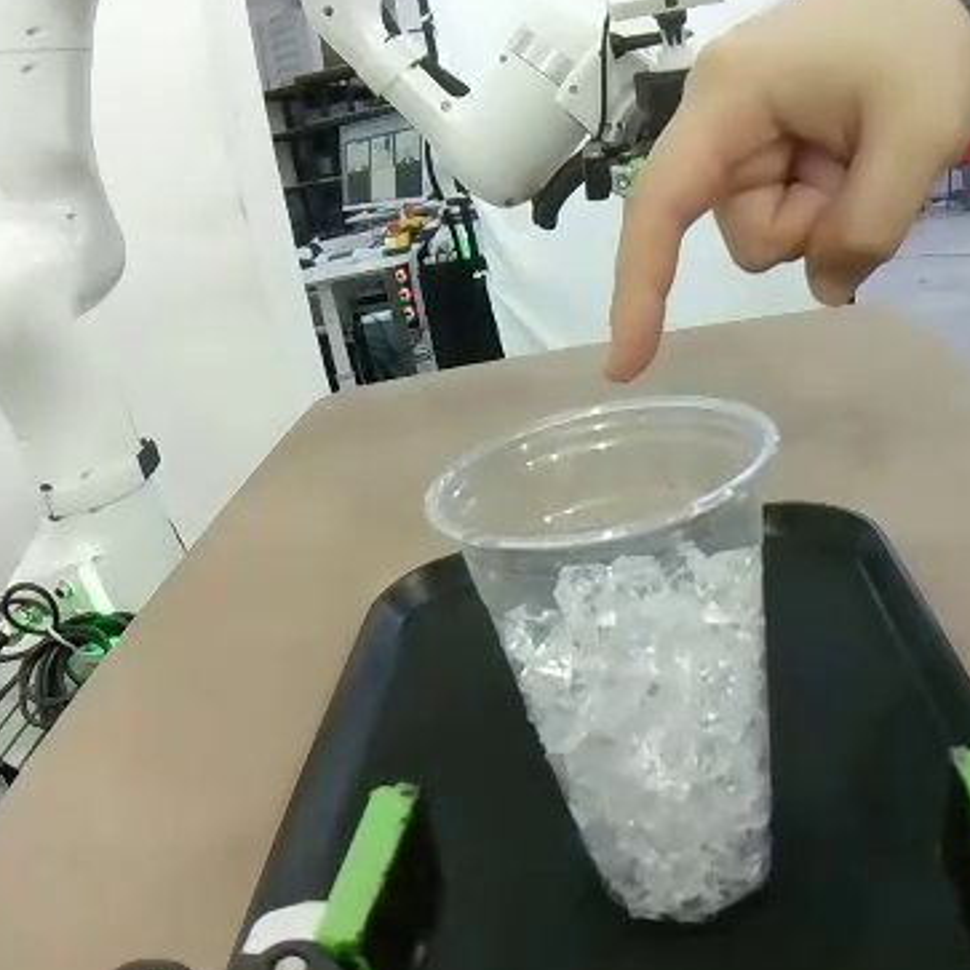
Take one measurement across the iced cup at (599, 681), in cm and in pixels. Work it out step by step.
Actual size ≈ 13.7 cm
Endpoints: (597, 866), (603, 406)
Size in the image = sqrt((603 - 597)^2 + (866 - 406)^2) = 460 px
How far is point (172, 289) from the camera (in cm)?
160.7
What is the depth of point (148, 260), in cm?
158.1
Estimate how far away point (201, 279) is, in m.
1.606
